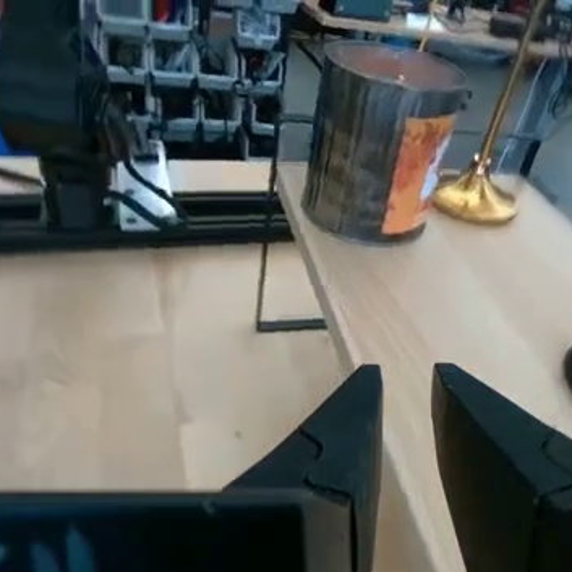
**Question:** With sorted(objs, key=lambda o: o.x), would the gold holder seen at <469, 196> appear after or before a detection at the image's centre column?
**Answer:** after

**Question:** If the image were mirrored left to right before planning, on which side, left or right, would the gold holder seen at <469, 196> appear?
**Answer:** left

